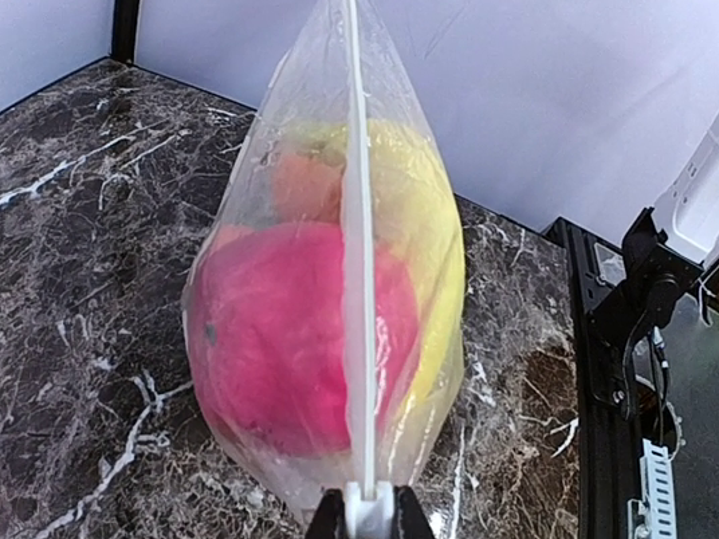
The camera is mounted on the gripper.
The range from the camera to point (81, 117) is 44.7 centimeters.
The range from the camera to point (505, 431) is 34.7 centimeters.
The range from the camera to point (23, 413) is 23.3 centimeters.
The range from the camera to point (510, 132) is 57.4 centimeters.
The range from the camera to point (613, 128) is 52.7 centimeters.
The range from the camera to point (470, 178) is 63.4 centimeters.
